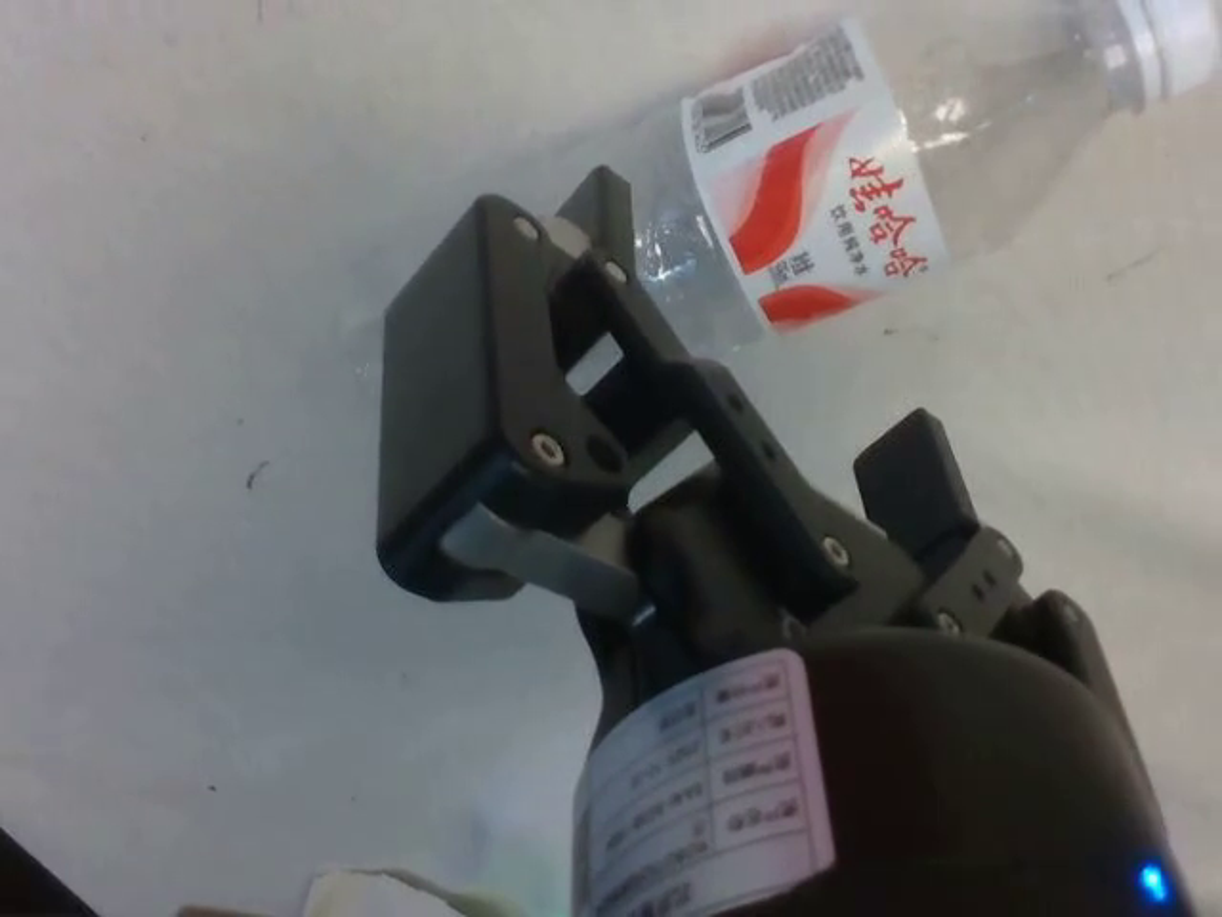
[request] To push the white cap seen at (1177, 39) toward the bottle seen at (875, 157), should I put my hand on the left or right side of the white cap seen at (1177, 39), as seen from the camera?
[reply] right
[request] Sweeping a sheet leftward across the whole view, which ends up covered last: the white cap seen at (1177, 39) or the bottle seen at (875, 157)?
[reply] the bottle
